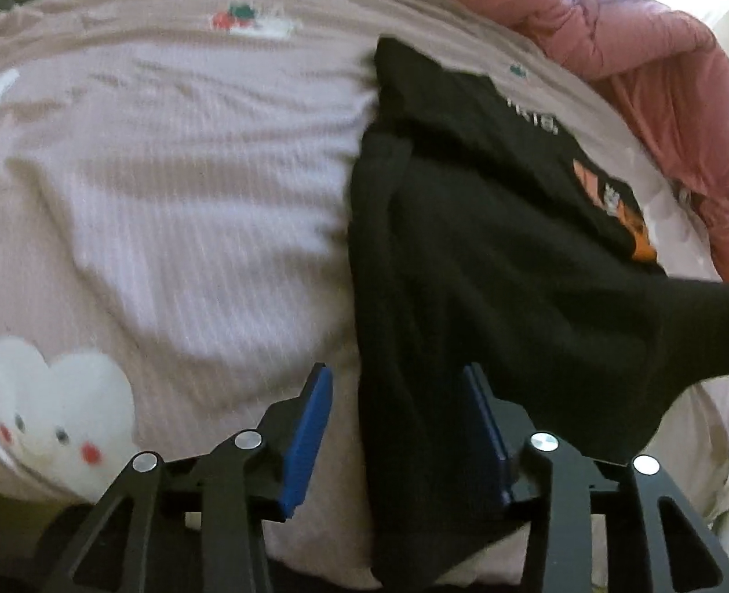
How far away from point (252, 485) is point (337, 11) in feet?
1.506

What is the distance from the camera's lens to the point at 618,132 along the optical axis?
0.529 metres

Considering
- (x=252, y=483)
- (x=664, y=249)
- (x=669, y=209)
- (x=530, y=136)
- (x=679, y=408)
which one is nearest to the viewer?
(x=252, y=483)

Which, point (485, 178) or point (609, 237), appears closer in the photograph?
point (485, 178)

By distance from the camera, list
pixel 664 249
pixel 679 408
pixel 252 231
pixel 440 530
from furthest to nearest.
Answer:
pixel 664 249
pixel 679 408
pixel 252 231
pixel 440 530

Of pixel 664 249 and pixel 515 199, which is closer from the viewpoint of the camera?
pixel 515 199

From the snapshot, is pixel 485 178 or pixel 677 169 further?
pixel 677 169

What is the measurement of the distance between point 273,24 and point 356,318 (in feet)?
1.054

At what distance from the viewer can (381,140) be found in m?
0.211

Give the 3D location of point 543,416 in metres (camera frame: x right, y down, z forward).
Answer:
(0.085, 0.059, 0.150)

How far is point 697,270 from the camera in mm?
418

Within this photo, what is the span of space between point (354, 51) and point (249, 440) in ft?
1.154

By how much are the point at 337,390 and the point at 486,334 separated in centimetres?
6.9

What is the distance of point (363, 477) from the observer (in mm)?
120

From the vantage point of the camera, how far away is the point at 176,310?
11.4cm

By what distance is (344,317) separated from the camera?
0.146m

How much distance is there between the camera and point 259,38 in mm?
252

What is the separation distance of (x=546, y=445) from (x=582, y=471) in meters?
0.012

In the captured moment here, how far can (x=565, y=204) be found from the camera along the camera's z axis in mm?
261

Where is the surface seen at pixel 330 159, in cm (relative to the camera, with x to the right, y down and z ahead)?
(-2.0, -7.6, 18.9)

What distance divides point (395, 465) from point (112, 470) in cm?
10.1

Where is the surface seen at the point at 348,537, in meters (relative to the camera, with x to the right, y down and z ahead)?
(-0.008, 0.087, 0.108)

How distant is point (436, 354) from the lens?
140 mm
